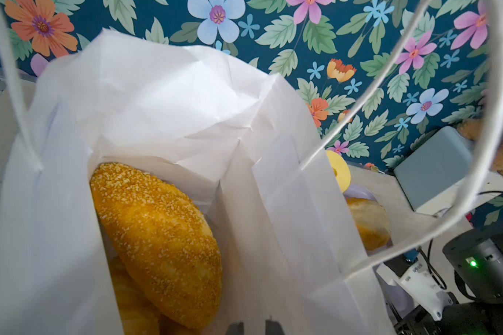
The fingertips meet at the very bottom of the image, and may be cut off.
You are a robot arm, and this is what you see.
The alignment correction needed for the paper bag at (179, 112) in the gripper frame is 5.8 cm left and 5.7 cm up.
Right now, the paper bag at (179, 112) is 15.0 cm from the gripper tips.
